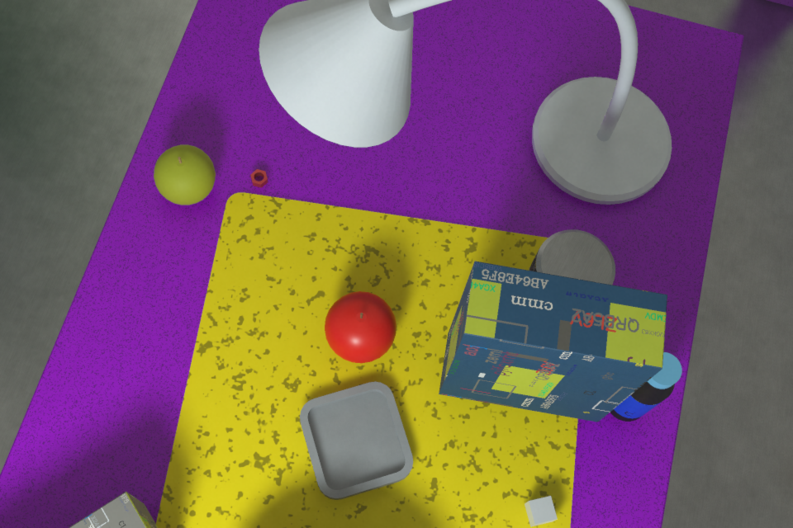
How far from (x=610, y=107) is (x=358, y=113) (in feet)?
1.08

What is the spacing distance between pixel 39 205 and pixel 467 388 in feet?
3.94

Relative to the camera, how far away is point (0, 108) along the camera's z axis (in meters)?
1.91

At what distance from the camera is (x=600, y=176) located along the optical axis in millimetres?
1041

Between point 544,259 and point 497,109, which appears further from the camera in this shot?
point 497,109

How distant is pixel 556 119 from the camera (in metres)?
1.06

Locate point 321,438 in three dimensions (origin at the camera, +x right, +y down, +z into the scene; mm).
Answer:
(-71, 167, 939)

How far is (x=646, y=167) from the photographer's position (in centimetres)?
104.8

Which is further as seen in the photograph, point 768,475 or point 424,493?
point 768,475

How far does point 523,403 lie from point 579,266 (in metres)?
0.15

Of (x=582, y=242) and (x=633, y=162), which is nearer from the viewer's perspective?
(x=582, y=242)

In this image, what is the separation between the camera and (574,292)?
789 millimetres

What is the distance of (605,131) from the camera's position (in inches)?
40.83

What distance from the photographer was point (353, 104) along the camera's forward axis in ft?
2.56

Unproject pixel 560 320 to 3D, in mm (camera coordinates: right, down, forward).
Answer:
(130, 45, 780)

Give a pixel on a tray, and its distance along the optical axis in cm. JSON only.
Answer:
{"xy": [356, 440], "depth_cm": 94.0}

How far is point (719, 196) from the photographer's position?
1933mm

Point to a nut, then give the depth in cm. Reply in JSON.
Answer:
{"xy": [261, 182], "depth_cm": 102.7}

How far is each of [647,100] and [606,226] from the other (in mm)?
154
